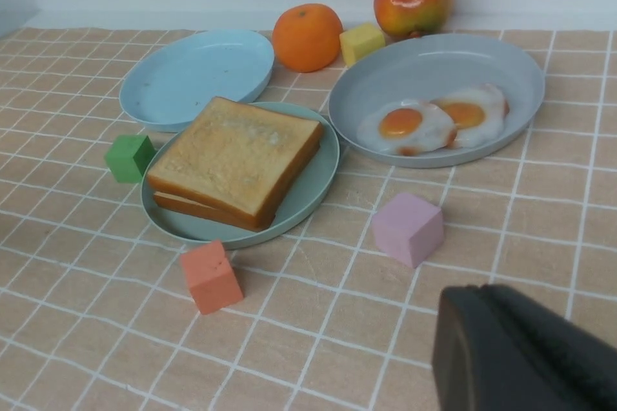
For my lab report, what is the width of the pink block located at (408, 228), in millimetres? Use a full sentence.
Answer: The pink block located at (408, 228) is approximately 51 millimeters in width.
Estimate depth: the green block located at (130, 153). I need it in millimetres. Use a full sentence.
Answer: The camera is separated from the green block located at (130, 153) by 564 millimeters.
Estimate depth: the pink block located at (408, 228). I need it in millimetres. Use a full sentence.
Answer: The pink block located at (408, 228) lies at roughly 404 millimeters from the camera.
